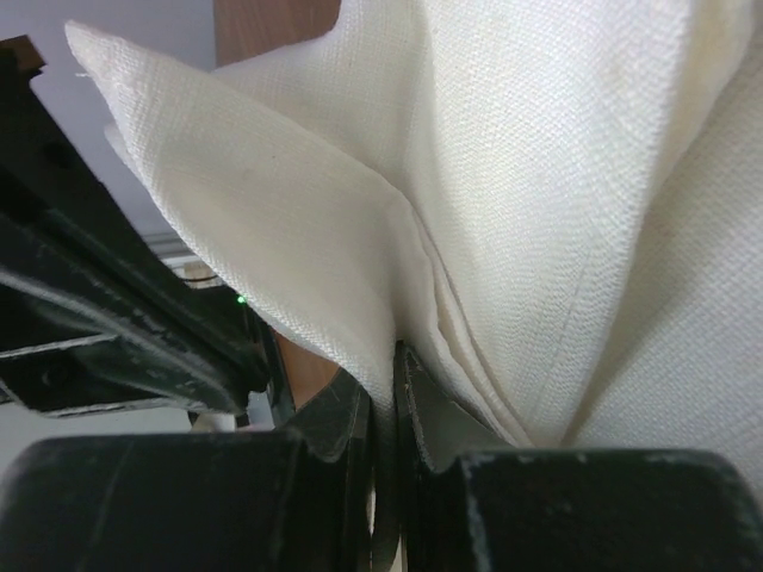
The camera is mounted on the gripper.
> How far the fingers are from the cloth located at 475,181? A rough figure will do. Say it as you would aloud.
seven centimetres
